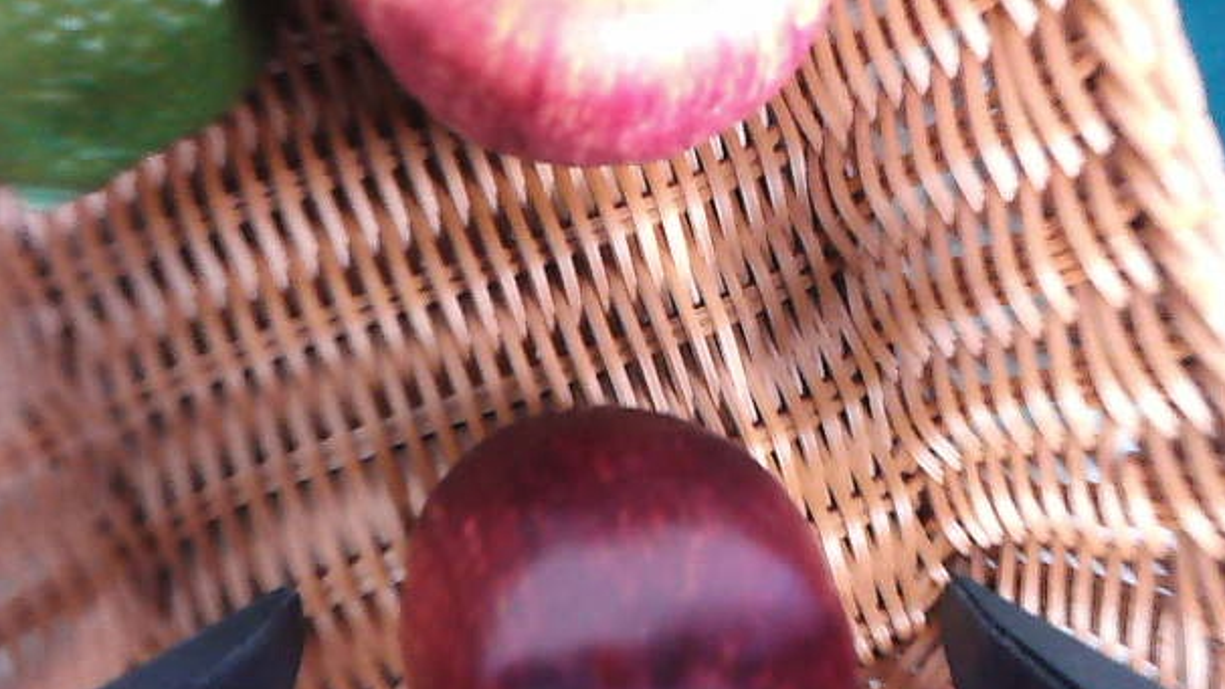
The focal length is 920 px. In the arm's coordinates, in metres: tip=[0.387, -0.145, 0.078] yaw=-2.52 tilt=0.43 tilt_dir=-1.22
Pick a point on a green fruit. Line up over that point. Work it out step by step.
Green fruit: at (98, 21)
Where the gripper would land: (633, 607)
Offset right in the picture ≈ -0.067 m
Offset up in the picture ≈ 0.074 m
Picture right, in the arm's axes = (cos(yaw), sin(yaw)) = (cos(-2.52), sin(-2.52)) = (-0.813, -0.582)
Picture up, in the arm's axes = (-sin(yaw), cos(yaw)) = (0.582, -0.813)
Move = offset right · picture right + offset up · picture up = -0.067 · (-0.813, -0.582) + 0.074 · (0.582, -0.813) = (0.098, -0.021) m
New position = tip + move = (0.387, -0.145) + (0.098, -0.021) = (0.485, -0.166) m
Length of the move = √(0.098² + (-0.021)²) = 0.100 m
Lined up before the move (within 0.02 m)? 0.100 ≥ 0.02, so no
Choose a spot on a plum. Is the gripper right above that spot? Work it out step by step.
Plum: at (631, 639)
Where the gripper would land: (633, 607)
Offset right in the picture ≈ -0.002 m
Offset up in the picture ≈ -0.001 m
Picture right, in the arm's axes = (cos(yaw), sin(yaw)) = (cos(-2.52), sin(-2.52)) = (-0.813, -0.582)
Picture up, in the arm's axes = (-sin(yaw), cos(yaw)) = (0.582, -0.813)
Move = offset right · picture right + offset up · picture up = -0.002 · (-0.813, -0.582) + (-0.001) · (0.582, -0.813) = (0.001, 0.002) m
New position = tip + move = (0.387, -0.145) + (0.001, 0.002) = (0.388, -0.143) m
Length of the move = √(0.001² + 0.002²) = 0.002 m
Lined up (within 0.02 m)? 0.002 < 0.02, so yes
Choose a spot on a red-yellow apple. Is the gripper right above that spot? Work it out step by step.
Red-yellow apple: at (589, 13)
Where the gripper would land: (633, 607)
Offset right in the picture ≈ -0.009 m
Offset up in the picture ≈ 0.069 m
Picture right, in the arm's axes = (cos(yaw), sin(yaw)) = (cos(-2.52), sin(-2.52)) = (-0.813, -0.582)
Picture up, in the arm's axes = (-sin(yaw), cos(yaw)) = (0.582, -0.813)
Move = offset right · picture right + offset up · picture up = -0.009 · (-0.813, -0.582) + 0.069 · (0.582, -0.813) = (0.047, -0.051) m
New position = tip + move = (0.387, -0.145) + (0.047, -0.051) = (0.434, -0.196) m
Length of the move = √(0.047² + (-0.051)²) = 0.069 m
Lined up (within 0.02 m)? 0.069 ≥ 0.02, so no
